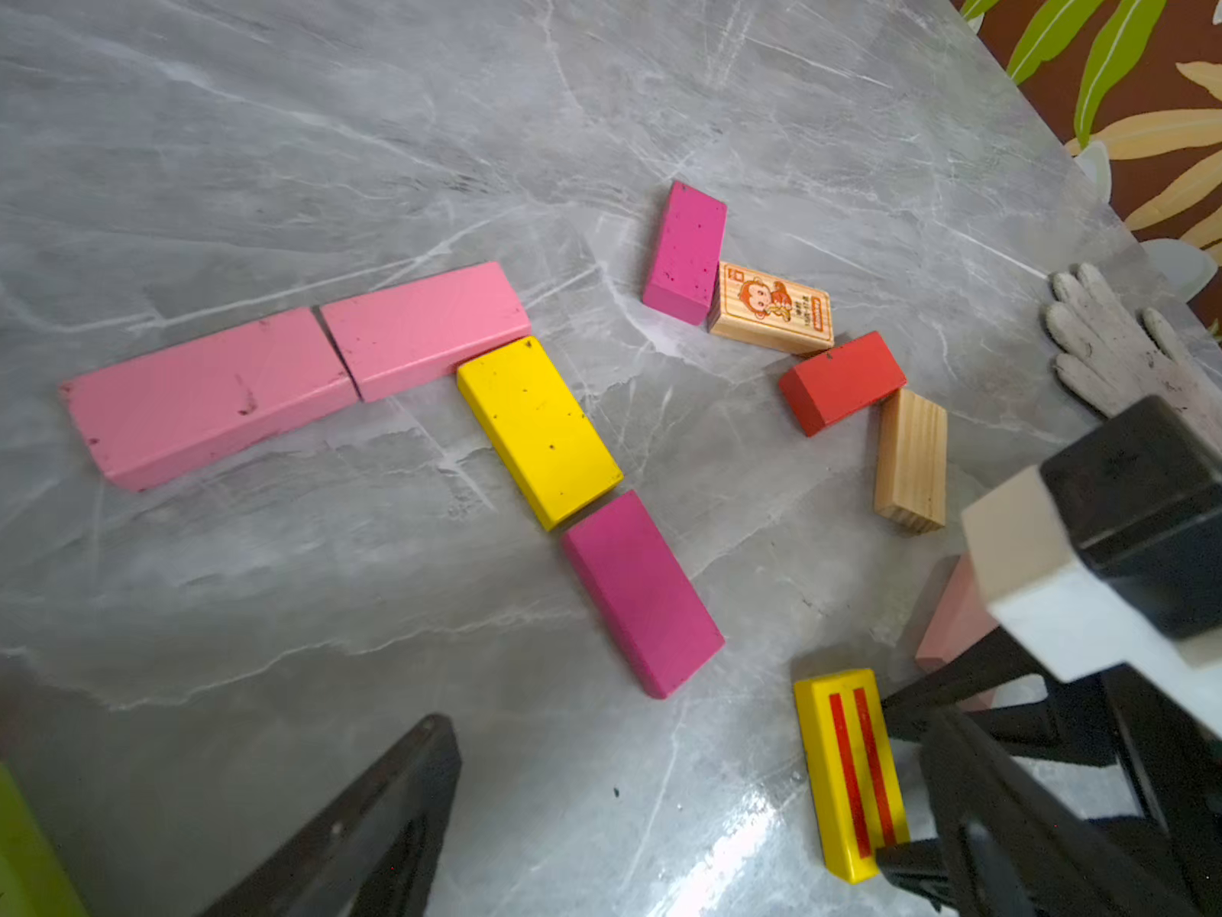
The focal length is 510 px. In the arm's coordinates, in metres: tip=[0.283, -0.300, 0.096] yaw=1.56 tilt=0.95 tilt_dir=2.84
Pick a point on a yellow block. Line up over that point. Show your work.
Yellow block: pixel (537, 429)
Going straight down, the gripper lands at: (594, 726)
Offset right in the picture ≈ -0.029 m
Offset up in the picture ≈ 0.087 m
Picture right, in the arm's axes = (cos(yaw), sin(yaw)) = (cos(1.56), sin(1.56)) = (0.011, 1.000)
Picture up, in the arm's axes = (-sin(yaw), cos(yaw)) = (-1.000, 0.011)
Move = offset right · picture right + offset up · picture up = -0.029 · (0.011, 1.000) + 0.087 · (-1.000, 0.011) = (-0.087, -0.028) m
New position = tip + move = (0.283, -0.300) + (-0.087, -0.028) = (0.196, -0.328) m
Distance to move = √((-0.087)² + (-0.028)²) = 0.091 m
Already lined up (within 0.02 m)? 0.091 ≥ 0.02, so no
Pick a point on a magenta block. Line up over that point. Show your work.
Magenta block: pixel (640, 590)
Going straight down, the gripper lands at: (594, 726)
Offset right in the picture ≈ 0.010 m
Offset up in the picture ≈ 0.038 m
Picture right, in the arm's axes = (cos(yaw), sin(yaw)) = (cos(1.56), sin(1.56)) = (0.011, 1.000)
Picture up, in the arm's axes = (-sin(yaw), cos(yaw)) = (-1.000, 0.011)
Move = offset right · picture right + offset up · picture up = 0.010 · (0.011, 1.000) + 0.038 · (-1.000, 0.011) = (-0.038, 0.010) m
New position = tip + move = (0.283, -0.300) + (-0.038, 0.010) = (0.245, -0.290) m
Distance to move = √((-0.038)² + 0.010²) = 0.039 m
Already lined up (within 0.02 m)? 0.039 ≥ 0.02, so no
